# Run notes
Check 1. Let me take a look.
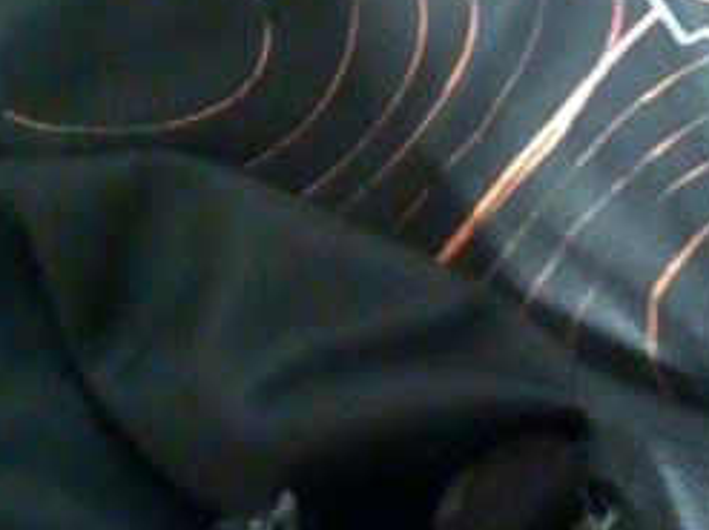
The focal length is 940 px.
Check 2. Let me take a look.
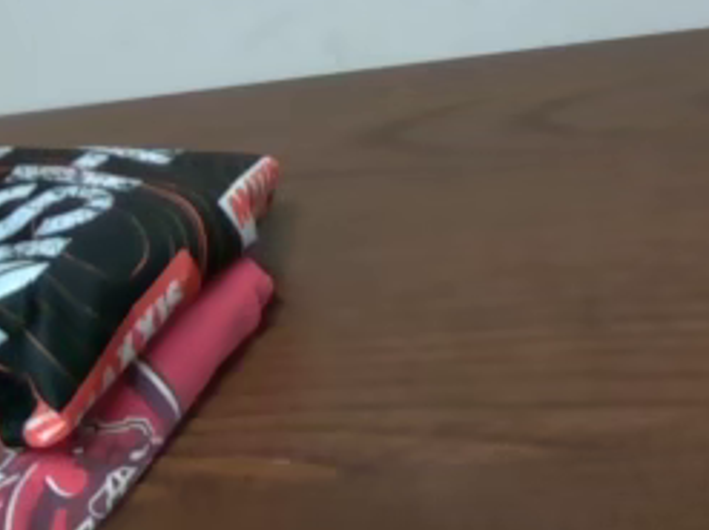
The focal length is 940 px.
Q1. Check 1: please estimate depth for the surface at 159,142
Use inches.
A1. 5.2 inches

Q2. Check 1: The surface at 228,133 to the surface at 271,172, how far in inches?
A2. 0.3 inches

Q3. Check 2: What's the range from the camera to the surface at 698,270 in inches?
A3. 14.9 inches

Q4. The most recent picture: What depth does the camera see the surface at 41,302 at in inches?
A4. 11.9 inches

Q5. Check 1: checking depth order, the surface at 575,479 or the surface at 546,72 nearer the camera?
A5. The surface at 575,479

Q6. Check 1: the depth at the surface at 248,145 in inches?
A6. 5.4 inches

